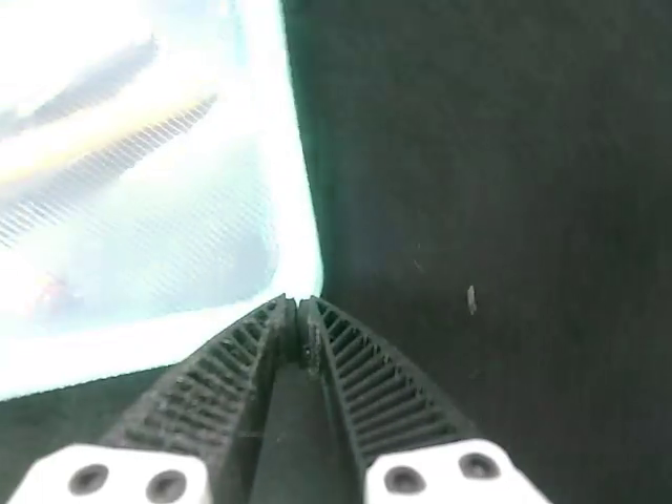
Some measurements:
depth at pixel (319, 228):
15.8 cm.
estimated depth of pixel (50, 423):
13.6 cm.
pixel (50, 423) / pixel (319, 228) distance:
9.7 cm.
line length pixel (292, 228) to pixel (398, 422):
8.4 cm.
